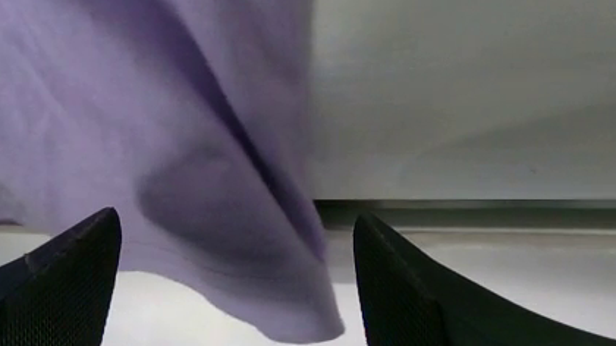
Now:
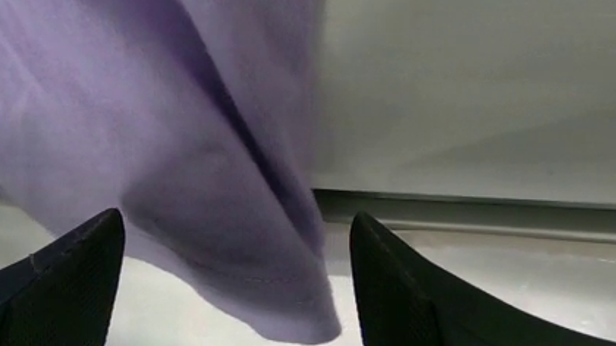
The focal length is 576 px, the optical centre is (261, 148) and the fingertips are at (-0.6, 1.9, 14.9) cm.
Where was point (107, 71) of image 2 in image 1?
[119, 87]
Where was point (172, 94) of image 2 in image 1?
[177, 106]
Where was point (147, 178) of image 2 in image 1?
[157, 186]
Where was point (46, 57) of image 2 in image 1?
[65, 79]
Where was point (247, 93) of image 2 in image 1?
[245, 102]
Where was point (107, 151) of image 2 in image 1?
[120, 164]
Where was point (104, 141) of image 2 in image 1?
[118, 154]
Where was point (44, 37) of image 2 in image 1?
[64, 59]
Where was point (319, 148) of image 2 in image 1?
[322, 156]
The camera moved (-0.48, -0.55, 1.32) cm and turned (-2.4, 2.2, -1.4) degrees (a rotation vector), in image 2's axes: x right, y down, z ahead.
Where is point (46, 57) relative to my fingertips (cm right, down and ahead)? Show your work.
Match in image 1: (65, 79)
Lens distortion: small
Without the rotation = (65, 79) rotated by (2.4, -2.2, 1.4) degrees = (41, 48)
Disparity in y = 48 - 57 = -9 px, too small to triangulate
Depth ≈ 14.1 cm
Right of the camera = (x - centre x) × depth / focal length = (46 - 261) × 14.1 / 576 = -5.3 cm
Down from the camera = (y - centre y) × depth / focal length = (57 - 148) × 14.1 / 576 = -2.2 cm
Offset = (right, down, depth) - fingertips = (-5.3, -2.2, 14.1) - (-0.6, 1.9, 14.9) = (-4.7, -4.1, -0.8) cm
Would closing now pinch that exact spot? no
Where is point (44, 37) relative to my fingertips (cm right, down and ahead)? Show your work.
Match in image 1: (64, 59)
Lens distortion: small
Without the rotation = (64, 59) rotated by (2.4, -2.2, 1.4) degrees = (40, 28)
Disparity in y = 28 - 37 = -9 px, too small to triangulate
Depth ≈ 13.7 cm
Right of the camera = (x - centre x) × depth / focal length = (44 - 261) × 13.7 / 576 = -5.2 cm
Down from the camera = (y - centre y) × depth / focal length = (37 - 148) × 13.7 / 576 = -2.6 cm
Offset = (right, down, depth) - fingertips = (-5.2, -2.6, 13.7) - (-0.6, 1.9, 14.9) = (-4.6, -4.5, -1.2) cm
Would closing now pinch that exact spot? no
